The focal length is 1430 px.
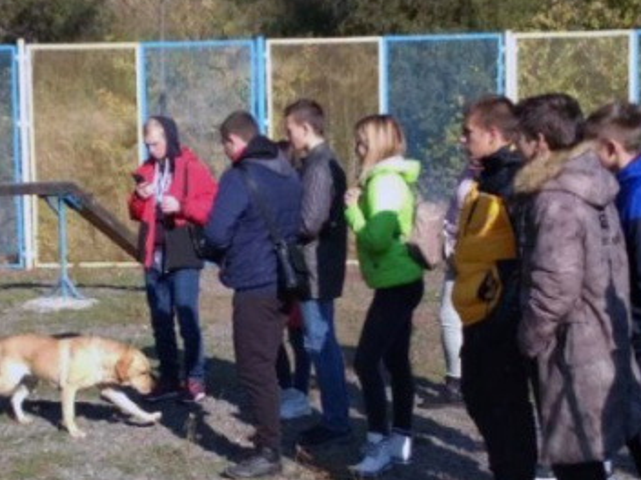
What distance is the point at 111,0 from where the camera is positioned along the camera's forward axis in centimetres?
2702

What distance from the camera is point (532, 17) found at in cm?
2280

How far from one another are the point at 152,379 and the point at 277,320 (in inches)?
72.1

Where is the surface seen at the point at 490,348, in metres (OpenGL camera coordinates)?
(0.71, -0.45, -5.94)

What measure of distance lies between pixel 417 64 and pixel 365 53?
0.67m

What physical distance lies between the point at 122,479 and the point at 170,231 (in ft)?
6.72

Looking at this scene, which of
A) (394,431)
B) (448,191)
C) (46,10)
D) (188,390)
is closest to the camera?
(394,431)

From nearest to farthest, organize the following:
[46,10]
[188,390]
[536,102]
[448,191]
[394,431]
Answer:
[536,102] < [394,431] < [188,390] < [448,191] < [46,10]

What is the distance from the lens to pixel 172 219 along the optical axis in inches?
343

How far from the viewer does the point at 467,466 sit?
7.33m

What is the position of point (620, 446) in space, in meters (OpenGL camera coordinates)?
(1.09, -0.75, -5.16)

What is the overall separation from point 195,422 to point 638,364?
3480mm

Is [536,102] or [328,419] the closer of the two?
[536,102]

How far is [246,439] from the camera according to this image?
8.02m

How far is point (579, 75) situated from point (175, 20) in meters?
11.3

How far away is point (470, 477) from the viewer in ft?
23.3

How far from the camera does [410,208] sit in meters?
7.07

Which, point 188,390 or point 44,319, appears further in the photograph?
point 44,319

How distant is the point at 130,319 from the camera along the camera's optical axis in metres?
12.6

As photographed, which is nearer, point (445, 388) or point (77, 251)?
point (445, 388)

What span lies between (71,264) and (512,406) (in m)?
11.5

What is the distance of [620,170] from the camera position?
5.74 m

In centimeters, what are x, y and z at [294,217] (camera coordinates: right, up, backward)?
(-13, 11, -709)
